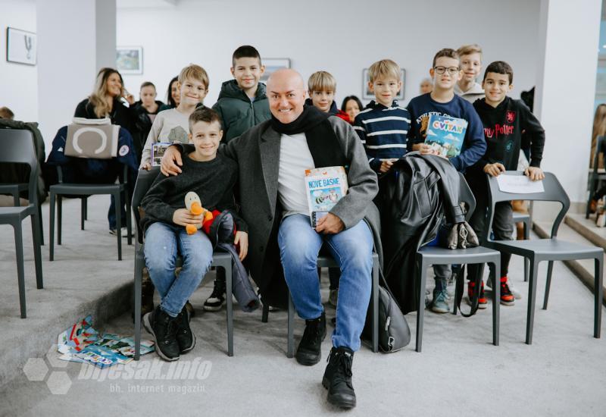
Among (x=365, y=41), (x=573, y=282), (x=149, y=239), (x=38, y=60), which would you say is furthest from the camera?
(x=365, y=41)

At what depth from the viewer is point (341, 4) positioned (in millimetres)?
8664

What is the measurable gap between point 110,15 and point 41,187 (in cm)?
262

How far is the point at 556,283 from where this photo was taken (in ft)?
11.2

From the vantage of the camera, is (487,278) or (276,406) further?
(487,278)

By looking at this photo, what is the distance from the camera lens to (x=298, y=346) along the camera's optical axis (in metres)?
2.37

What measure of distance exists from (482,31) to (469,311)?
670 cm

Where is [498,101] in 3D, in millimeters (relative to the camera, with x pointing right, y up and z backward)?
(1102, 599, -2980)

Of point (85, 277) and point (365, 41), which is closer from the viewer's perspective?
point (85, 277)

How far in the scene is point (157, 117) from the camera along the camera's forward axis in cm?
293

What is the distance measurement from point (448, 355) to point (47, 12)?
5.88 meters

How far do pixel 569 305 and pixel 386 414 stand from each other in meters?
1.72

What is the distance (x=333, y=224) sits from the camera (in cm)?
221

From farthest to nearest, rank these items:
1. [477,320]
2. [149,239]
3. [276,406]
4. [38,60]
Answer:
[38,60] > [477,320] > [149,239] > [276,406]

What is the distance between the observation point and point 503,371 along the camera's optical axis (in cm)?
214

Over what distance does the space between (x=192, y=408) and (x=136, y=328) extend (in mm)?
529

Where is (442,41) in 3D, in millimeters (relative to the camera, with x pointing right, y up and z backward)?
(2227, 2676, -8484)

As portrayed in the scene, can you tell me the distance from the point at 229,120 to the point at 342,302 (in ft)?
4.24

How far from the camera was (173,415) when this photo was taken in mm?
1773

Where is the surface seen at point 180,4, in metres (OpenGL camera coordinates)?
(-2.10, 3.49, -9.09)

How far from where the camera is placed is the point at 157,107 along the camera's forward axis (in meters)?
5.29

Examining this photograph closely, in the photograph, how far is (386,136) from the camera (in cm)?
271

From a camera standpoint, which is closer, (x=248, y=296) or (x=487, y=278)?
(x=248, y=296)
